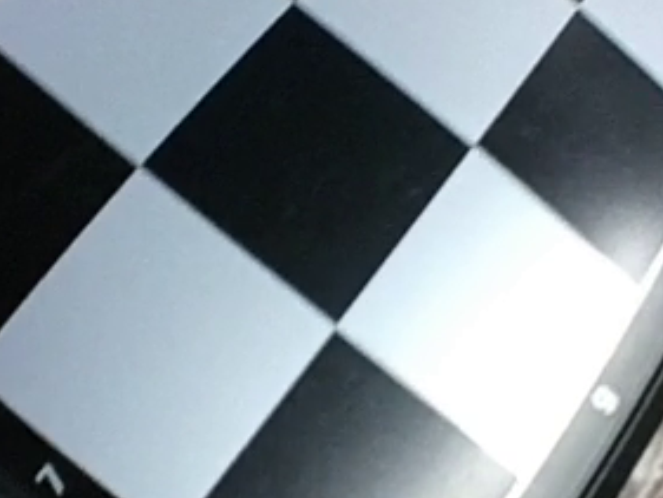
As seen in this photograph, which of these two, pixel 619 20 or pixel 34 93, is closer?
pixel 34 93

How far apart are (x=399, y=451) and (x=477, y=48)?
6.0 centimetres

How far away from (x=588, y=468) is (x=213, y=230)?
0.205ft

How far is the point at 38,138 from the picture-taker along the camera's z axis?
0.334 ft

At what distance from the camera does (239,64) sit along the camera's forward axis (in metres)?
0.109

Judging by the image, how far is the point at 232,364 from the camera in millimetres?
102

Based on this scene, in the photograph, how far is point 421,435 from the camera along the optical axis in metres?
0.105

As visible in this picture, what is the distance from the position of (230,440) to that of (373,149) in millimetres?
44

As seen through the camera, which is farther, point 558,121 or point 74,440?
point 558,121

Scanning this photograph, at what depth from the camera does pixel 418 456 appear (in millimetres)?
105

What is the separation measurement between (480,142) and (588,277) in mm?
25

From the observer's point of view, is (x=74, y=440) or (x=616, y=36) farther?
(x=616, y=36)

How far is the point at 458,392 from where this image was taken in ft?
0.353

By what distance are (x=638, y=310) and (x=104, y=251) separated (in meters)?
0.077

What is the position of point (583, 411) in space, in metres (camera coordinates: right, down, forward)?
(0.036, 0.023, 0.111)

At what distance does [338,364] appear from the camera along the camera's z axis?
10.5cm

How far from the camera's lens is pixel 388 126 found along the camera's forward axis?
4.41 inches

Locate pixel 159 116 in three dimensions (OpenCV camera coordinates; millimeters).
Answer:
(-23, -18, 106)

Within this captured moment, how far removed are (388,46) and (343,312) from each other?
39 millimetres

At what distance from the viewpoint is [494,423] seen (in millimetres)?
108

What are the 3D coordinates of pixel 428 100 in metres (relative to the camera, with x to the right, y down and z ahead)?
(0.014, -0.021, 0.114)
